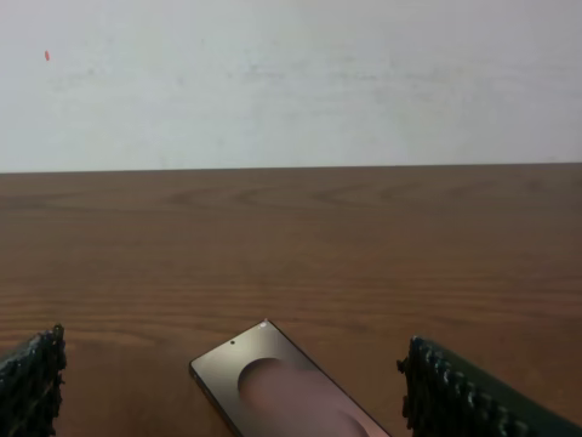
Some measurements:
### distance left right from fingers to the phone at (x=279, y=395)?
0.025 metres right.

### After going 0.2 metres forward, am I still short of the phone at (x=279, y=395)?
No.

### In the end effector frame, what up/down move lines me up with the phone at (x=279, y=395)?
0.155 metres down.

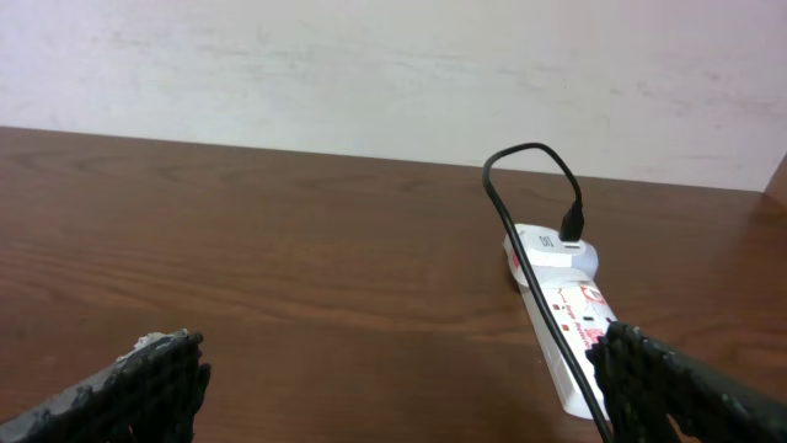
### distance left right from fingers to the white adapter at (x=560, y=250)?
0.154 metres right.

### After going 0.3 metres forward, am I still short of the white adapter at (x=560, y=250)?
No.

